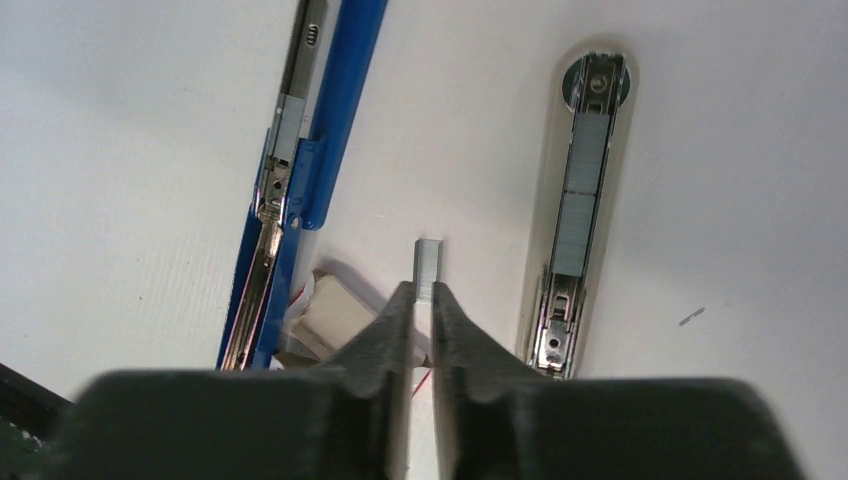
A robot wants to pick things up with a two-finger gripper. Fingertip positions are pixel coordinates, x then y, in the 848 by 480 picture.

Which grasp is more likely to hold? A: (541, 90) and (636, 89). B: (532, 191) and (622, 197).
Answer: B

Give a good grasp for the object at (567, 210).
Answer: [[530, 212], [616, 220]]

